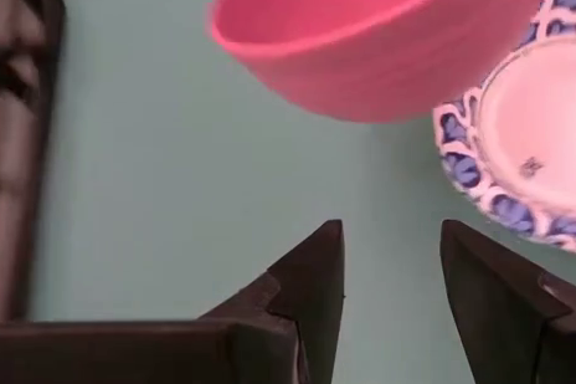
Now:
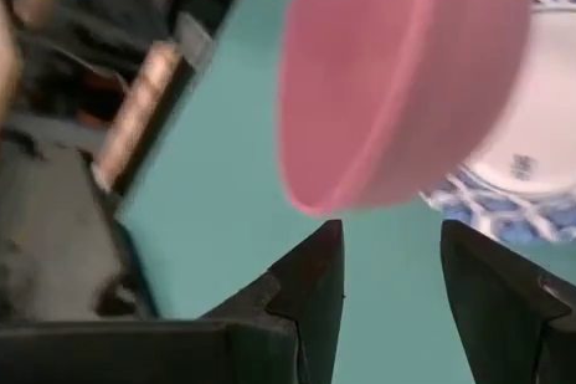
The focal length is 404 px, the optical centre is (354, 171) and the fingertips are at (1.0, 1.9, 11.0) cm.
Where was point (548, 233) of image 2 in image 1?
[544, 232]
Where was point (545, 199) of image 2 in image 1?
[546, 205]
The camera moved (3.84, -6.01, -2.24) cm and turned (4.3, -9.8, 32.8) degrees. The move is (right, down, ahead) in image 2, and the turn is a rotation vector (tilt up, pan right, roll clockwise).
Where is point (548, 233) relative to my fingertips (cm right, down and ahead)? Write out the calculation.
Match in image 1: (544, 232)
Lens distortion: small
Corrected for the turn = (544, 232) rotated by (-4.3, 9.8, -32.8) degrees = (646, 123)
Disparity in y = 123 - 233 = -110 px
Pixels from centre = 123 - 171 = -48 px
Depth = (focal length * move down - pixels from centre * move ahead) / disparity = (404 * (-6.01) - (-48) * (-2.24)) / (-110) = (-2428.04 - 107.52) / (-110) = -2535.56 / (-110) = 23.1 cm
Right of the camera = (x - centre x) * depth / focal length = (548 - 354) * 23.1 / 404 = 11.1 cm
Down from the camera = (y - centre y) * depth / focal length = (233 - 171) * 23.1 / 404 = 3.5 cm
Offset = (right, down, depth) - fingertips = (11.1, 3.5, 23.1) - (1.0, 1.9, 11.0) = (10.1, 1.6, 12.1) cm
Would the fingertips close on that exact spot? no
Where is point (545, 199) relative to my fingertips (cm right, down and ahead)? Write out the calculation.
Match in image 1: (546, 205)
Lens distortion: small
Corrected for the turn = (546, 205) rotated by (-4.3, 9.8, -32.8) degrees = (630, 97)
Disparity in y = 97 - 199 = -102 px
Pixels from centre = 97 - 171 = -74 px
Depth = (focal length * move down - pixels from centre * move ahead) / disparity = (404 * (-6.01) - (-74) * (-2.24)) / (-102) = (-2428.04 - 165.76) / (-102) = -2593.8 / (-102) = 25.4 cm
Right of the camera = (x - centre x) * depth / focal length = (545 - 354) * 25.4 / 404 = 12.0 cm
Down from the camera = (y - centre y) * depth / focal length = (199 - 171) * 25.4 / 404 = 1.8 cm
Offset = (right, down, depth) - fingertips = (12.0, 1.8, 25.4) - (1.0, 1.9, 11.0) = (11.0, -0.1, 14.4) cm
Would the fingertips close on that exact spot? no
